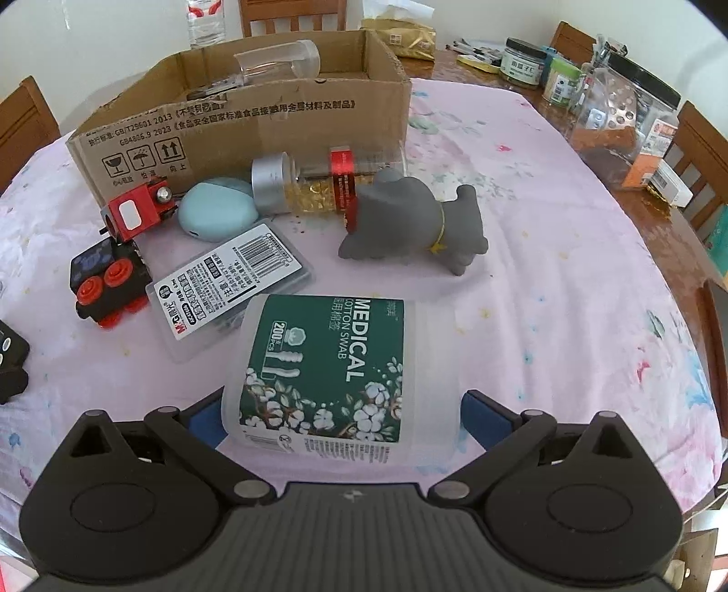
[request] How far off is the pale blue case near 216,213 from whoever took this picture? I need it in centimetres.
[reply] It's 18.9 cm away.
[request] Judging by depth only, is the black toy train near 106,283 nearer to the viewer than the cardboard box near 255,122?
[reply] Yes
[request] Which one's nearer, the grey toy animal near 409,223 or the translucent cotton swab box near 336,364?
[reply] It looks like the translucent cotton swab box is nearer.
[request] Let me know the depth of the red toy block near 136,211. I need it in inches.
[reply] Around 6.6 in.
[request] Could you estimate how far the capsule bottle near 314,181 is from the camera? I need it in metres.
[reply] 0.185 m.
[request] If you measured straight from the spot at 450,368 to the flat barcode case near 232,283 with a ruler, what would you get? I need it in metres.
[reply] Just about 0.119 m.
